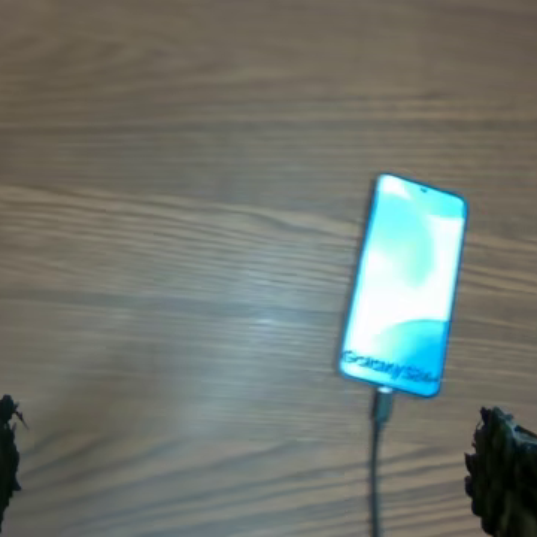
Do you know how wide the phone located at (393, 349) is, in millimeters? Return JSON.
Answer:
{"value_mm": 77}
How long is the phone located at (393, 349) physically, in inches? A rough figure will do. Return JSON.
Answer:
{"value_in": 6}
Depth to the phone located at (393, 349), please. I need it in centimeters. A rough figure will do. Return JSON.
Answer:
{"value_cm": 34}
